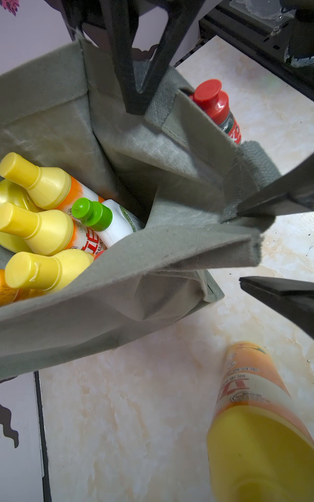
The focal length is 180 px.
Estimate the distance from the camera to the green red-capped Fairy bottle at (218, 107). 0.150 meters.
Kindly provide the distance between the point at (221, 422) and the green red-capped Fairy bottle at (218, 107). 0.224 meters.
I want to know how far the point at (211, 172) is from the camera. 0.138 meters.
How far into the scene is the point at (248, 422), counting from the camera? 0.088 meters.
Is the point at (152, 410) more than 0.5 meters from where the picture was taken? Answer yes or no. No.
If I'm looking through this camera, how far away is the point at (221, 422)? 0.095 meters.
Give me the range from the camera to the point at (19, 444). 0.349 meters.
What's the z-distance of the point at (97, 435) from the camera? 0.308 meters.
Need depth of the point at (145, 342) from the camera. 0.316 meters.
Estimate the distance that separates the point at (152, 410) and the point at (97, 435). 0.116 meters.
